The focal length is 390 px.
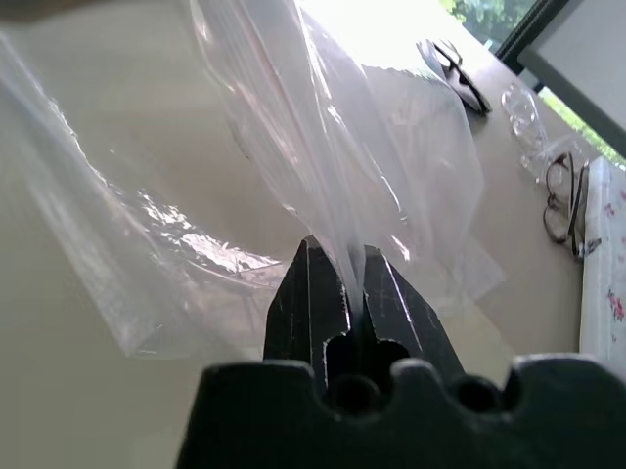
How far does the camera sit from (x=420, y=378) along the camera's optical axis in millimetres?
60

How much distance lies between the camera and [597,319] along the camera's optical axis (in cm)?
26.4

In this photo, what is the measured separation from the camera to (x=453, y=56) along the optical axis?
46.7 cm

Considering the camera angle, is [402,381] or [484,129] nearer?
[402,381]

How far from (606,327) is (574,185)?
0.649 feet

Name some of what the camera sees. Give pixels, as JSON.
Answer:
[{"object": "bag", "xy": [323, 186]}]

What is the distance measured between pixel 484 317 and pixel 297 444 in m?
0.231

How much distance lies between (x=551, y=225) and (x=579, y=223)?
0.037 m

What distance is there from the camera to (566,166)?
416 mm

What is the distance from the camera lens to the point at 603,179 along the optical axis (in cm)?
39.8

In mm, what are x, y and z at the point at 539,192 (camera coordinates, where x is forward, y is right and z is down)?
(377, 227, -39)

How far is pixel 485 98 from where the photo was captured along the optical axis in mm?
455

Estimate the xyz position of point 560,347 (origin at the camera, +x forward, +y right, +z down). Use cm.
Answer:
(26.5, 17.5, 8.0)

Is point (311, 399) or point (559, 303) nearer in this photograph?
point (311, 399)

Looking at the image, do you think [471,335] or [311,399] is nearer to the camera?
[311,399]

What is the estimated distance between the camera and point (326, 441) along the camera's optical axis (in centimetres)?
5.0

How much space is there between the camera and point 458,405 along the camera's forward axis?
56mm

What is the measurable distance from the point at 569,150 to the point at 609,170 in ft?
0.145
